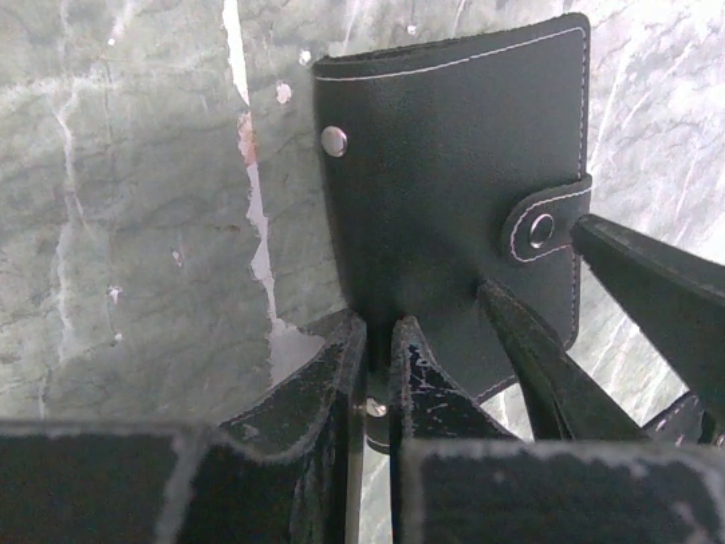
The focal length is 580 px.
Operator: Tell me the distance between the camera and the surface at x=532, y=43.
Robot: 13.8 centimeters
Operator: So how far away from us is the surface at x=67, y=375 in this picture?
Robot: 11.7 centimeters
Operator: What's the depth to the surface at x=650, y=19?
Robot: 18.4 centimeters
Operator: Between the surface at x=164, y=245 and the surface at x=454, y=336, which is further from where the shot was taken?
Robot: the surface at x=454, y=336
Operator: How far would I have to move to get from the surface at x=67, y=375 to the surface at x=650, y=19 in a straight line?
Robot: 19.8 centimeters
